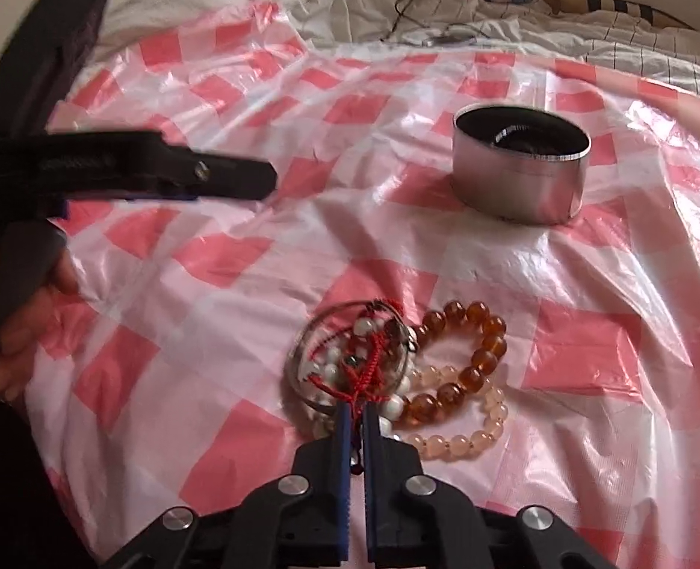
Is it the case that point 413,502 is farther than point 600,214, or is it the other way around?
point 600,214

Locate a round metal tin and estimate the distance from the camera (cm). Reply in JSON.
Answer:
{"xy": [521, 173], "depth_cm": 19.4}

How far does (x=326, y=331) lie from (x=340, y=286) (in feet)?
0.107

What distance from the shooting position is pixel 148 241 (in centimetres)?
27.7

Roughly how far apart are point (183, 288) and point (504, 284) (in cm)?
18.2

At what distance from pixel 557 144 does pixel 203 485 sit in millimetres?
304

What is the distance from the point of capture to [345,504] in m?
0.071

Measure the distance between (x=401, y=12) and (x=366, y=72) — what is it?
0.396 meters

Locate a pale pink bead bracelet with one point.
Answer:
(467, 435)

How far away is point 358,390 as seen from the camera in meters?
0.147

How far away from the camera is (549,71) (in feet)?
1.233

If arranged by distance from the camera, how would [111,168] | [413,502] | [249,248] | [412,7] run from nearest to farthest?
[413,502], [111,168], [249,248], [412,7]

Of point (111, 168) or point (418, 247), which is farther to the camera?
point (418, 247)

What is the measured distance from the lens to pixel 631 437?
0.103 m

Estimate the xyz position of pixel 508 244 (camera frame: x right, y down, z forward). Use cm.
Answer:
(9.0, -2.4, 19.8)

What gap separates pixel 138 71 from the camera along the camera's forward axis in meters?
0.338

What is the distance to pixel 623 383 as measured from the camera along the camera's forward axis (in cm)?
12.3

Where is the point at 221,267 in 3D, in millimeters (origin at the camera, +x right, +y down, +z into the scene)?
(-84, -13, 233)

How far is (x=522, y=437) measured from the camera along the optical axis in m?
0.126

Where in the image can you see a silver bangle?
(309, 335)

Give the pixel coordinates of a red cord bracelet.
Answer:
(356, 368)

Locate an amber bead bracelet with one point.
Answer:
(467, 356)
